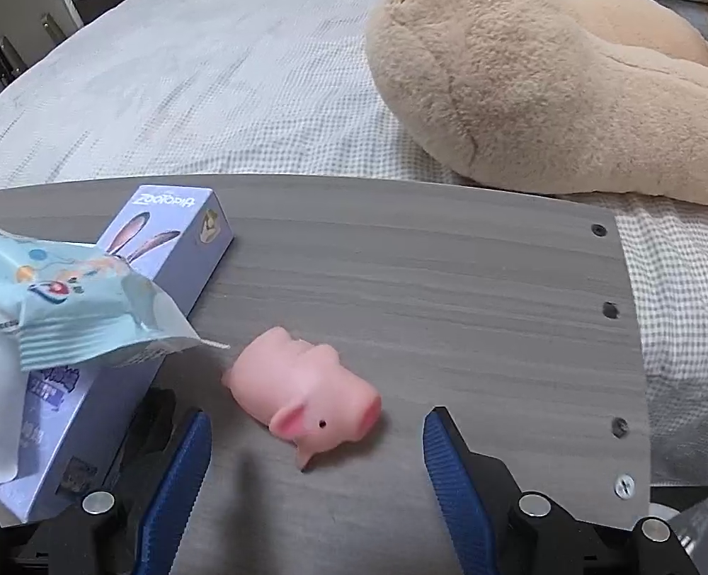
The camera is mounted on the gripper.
direct distance the surface at (x=321, y=1)–the surface at (x=423, y=323) (millimeters) = 812
the surface at (x=321, y=1) z distance from camera (millimeters) = 726
the surface at (x=48, y=534) depth from viewpoint (millimeters) = 60
line length the surface at (x=379, y=303) to the surface at (x=37, y=551) (millimeters) = 143
the surface at (x=507, y=324) camera range (millimeters) = 162
viewer distance to the surface at (x=403, y=383) (millimeters) = 151
front-most of the surface at (x=37, y=551), the surface at (x=379, y=303) = surface at (x=37, y=551)
